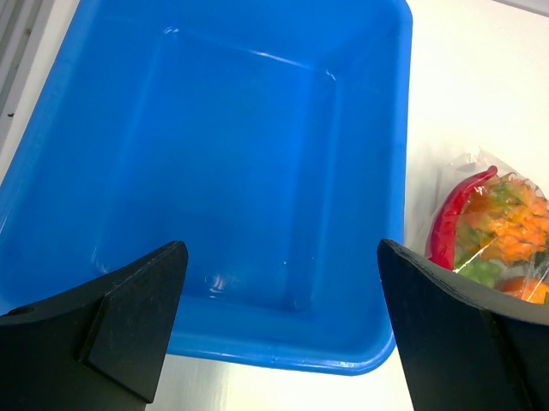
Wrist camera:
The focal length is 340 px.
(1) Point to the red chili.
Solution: (455, 215)
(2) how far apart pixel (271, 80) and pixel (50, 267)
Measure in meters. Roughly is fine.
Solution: 0.33 m.
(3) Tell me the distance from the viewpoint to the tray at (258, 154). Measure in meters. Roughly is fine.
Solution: 0.41 m.
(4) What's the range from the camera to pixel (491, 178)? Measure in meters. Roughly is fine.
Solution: 0.39 m.
